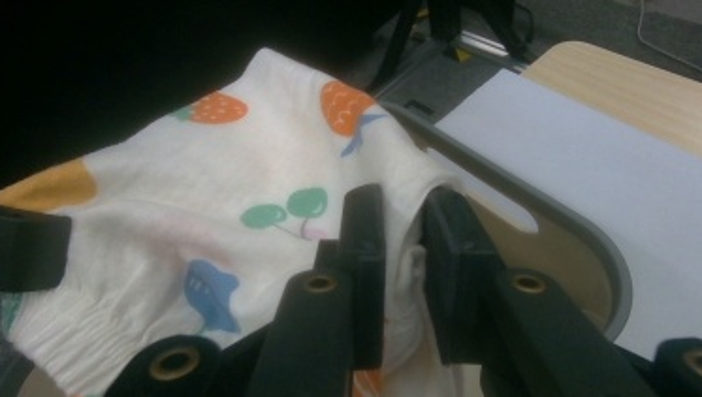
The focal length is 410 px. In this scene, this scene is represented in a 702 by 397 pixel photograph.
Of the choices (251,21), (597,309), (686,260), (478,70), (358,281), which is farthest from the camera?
(478,70)

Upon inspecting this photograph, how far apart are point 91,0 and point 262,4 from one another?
1.282 feet

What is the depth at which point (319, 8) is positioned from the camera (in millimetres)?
1200

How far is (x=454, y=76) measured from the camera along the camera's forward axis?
138.3 cm

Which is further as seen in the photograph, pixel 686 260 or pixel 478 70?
pixel 478 70

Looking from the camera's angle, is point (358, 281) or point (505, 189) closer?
point (358, 281)

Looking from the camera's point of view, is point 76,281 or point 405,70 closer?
point 76,281

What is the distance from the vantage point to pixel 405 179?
0.093 metres

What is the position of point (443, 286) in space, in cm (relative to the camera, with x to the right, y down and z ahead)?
(1.7, 1.7, 7.7)

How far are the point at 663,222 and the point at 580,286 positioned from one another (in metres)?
0.113

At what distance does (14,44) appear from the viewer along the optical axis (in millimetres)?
784

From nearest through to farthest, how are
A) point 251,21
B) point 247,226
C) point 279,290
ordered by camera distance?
point 279,290 → point 247,226 → point 251,21

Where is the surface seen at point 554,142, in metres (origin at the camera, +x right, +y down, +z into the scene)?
(0.161, -0.045, 0.317)

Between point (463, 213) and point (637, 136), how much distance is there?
0.979 ft

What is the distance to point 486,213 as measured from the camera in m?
0.240

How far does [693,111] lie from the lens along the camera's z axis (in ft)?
1.068

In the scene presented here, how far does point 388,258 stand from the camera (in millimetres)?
88

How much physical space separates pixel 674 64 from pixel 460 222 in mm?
1510

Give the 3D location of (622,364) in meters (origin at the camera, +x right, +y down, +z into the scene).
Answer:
(0.033, 0.020, 0.049)

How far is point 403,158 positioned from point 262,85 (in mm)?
94

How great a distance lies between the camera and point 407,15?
1312 mm

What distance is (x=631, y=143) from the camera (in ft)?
0.986

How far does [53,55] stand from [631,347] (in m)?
1.040
